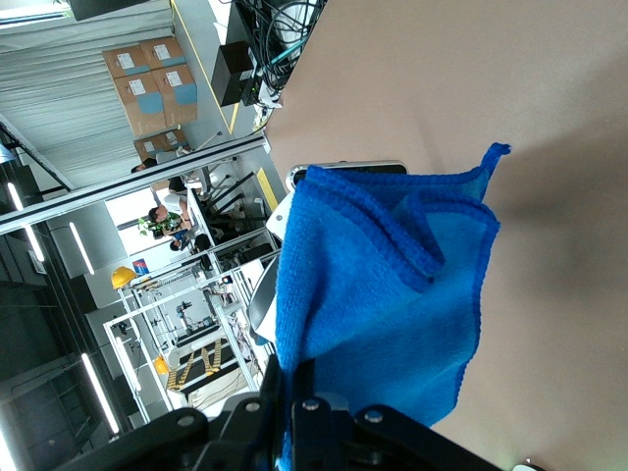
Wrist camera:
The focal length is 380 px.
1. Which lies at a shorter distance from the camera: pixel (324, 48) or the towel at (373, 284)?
towel at (373, 284)
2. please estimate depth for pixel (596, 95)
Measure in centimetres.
36.1
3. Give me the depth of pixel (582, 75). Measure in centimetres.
36.5
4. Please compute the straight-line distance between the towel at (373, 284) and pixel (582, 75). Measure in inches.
14.2
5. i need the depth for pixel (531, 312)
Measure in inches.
20.6
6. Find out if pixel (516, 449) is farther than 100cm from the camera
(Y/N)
N
